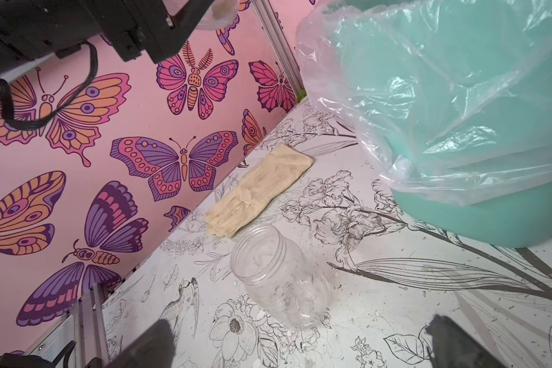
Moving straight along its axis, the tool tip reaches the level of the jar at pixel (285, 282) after 14 centimeters.
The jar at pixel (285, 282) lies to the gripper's left.
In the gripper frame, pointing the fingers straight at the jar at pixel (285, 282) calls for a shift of 2 centimeters to the left and 12 centimeters down.
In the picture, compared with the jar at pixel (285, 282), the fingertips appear lower.
